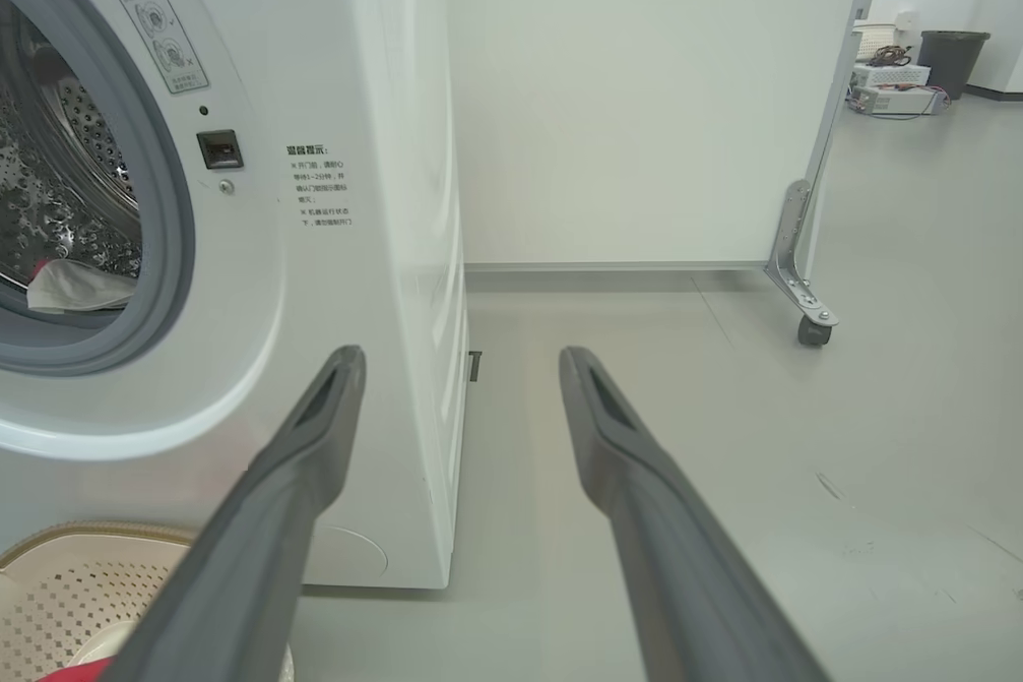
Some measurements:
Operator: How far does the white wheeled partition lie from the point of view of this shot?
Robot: about 81 cm
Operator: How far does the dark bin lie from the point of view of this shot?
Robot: about 199 cm
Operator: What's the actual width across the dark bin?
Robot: about 24 cm
